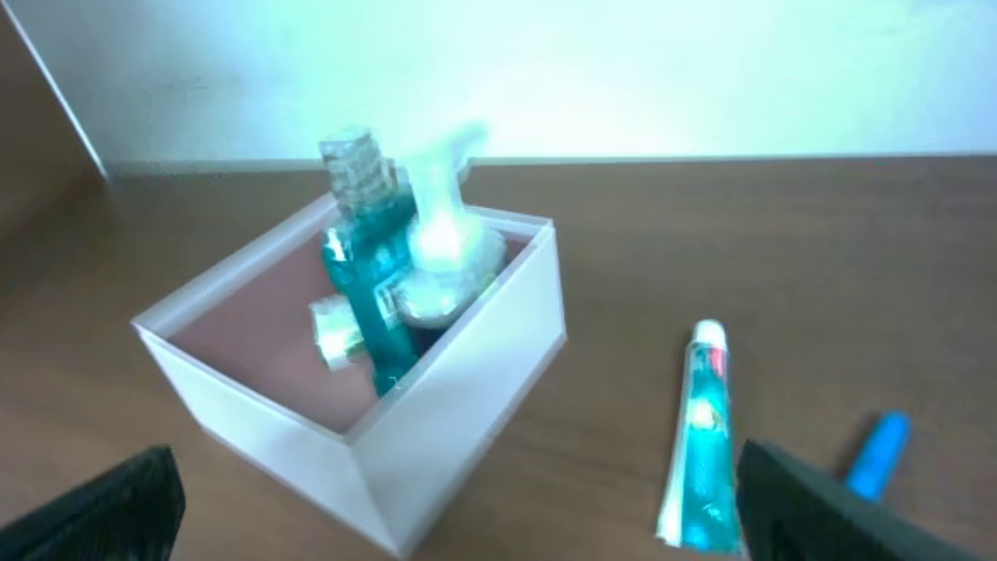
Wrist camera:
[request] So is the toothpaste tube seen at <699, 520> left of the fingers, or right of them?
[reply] right
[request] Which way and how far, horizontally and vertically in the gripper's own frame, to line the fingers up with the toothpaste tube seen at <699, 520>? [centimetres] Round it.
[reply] right 12; down 14
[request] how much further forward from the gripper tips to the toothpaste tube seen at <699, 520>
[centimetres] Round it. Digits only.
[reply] 12
